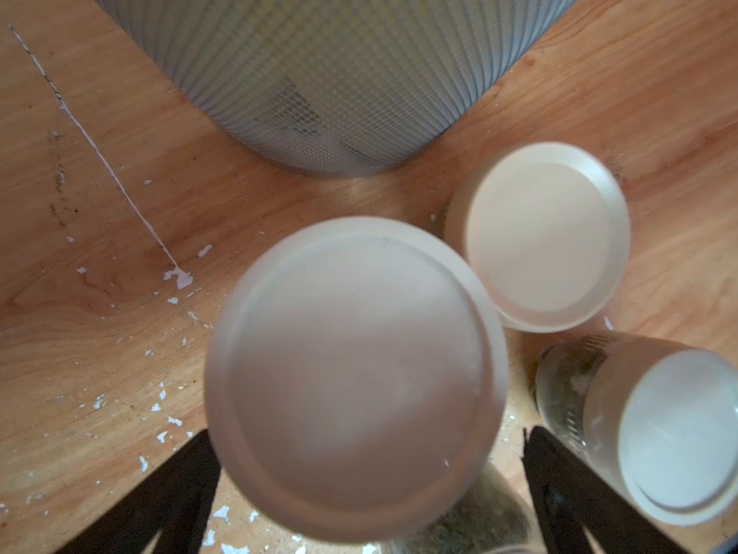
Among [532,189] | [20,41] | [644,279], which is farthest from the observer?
[644,279]

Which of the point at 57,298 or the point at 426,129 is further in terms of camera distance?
the point at 57,298

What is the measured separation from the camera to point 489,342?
0.082m

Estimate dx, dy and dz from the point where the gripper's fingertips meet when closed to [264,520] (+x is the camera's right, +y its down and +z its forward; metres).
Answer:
(-0.066, 0.096, 0.104)

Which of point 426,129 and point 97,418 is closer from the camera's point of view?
point 426,129

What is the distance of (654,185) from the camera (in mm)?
238

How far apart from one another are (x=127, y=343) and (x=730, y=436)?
32.6 cm

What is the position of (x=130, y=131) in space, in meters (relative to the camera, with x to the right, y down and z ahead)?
(-0.149, -0.085, 0.192)

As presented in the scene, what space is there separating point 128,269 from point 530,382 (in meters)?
0.275

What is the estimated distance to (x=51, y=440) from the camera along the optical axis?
18.6 centimetres

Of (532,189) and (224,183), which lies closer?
(532,189)

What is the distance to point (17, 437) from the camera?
0.184 meters

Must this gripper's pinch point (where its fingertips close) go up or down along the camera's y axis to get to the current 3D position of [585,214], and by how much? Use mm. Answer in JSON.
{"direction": "up", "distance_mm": 74}

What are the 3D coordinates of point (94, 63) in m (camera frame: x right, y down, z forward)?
(-0.170, -0.124, 0.189)

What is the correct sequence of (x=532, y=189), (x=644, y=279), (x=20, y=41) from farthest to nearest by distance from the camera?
1. (x=644, y=279)
2. (x=20, y=41)
3. (x=532, y=189)

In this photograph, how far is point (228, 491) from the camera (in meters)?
0.198

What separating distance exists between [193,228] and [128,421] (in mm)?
116

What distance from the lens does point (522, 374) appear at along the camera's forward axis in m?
0.223

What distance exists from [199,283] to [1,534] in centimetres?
17.2

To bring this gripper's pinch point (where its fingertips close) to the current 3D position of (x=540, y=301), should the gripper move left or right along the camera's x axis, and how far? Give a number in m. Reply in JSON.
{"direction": "right", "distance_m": 0.077}

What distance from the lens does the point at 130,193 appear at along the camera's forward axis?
191mm

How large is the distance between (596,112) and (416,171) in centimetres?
14.9

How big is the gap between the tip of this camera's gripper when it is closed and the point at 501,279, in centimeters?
8.6

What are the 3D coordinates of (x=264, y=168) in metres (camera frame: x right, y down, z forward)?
(-0.068, -0.067, 0.202)

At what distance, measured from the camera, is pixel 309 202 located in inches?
8.09

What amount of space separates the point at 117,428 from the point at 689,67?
479mm

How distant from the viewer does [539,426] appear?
96 millimetres
